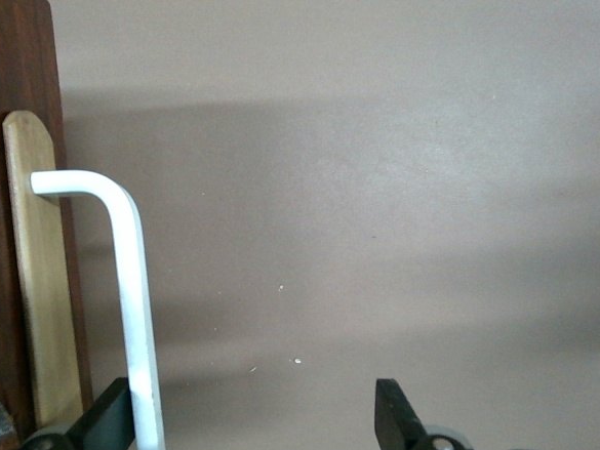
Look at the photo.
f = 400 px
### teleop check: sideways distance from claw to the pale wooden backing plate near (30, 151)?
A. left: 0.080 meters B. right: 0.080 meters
A

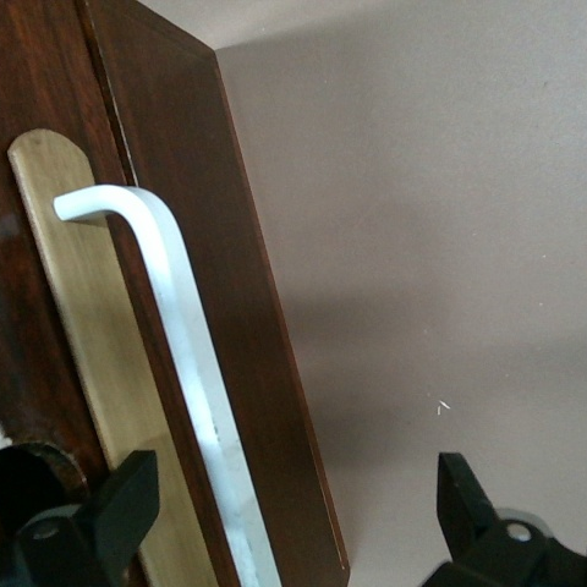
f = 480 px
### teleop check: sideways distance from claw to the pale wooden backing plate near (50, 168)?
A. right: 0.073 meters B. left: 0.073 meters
B

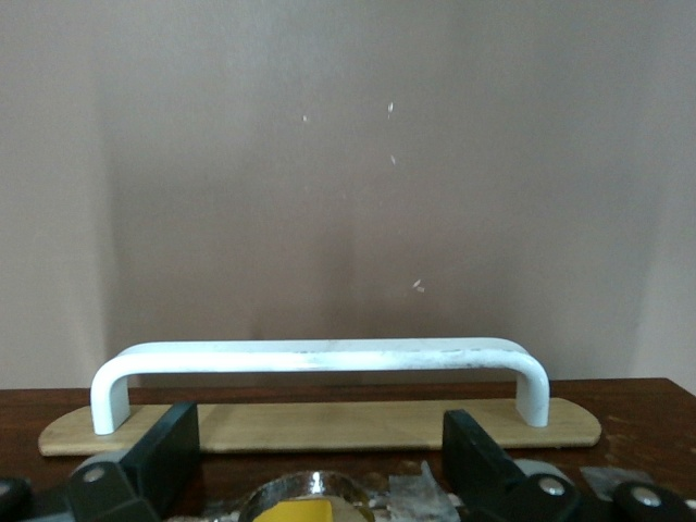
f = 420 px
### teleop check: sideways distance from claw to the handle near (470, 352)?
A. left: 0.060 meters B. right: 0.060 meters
B

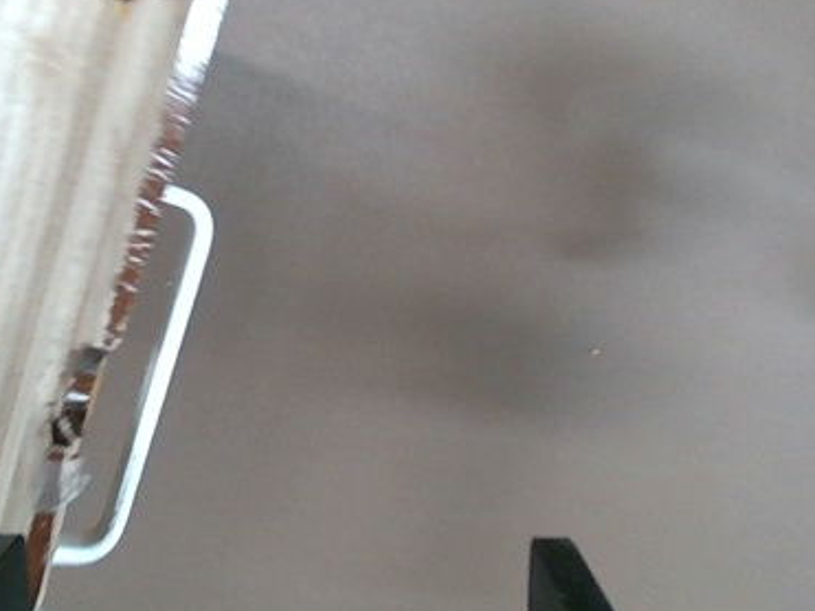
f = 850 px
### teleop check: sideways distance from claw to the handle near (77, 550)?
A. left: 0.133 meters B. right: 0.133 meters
A

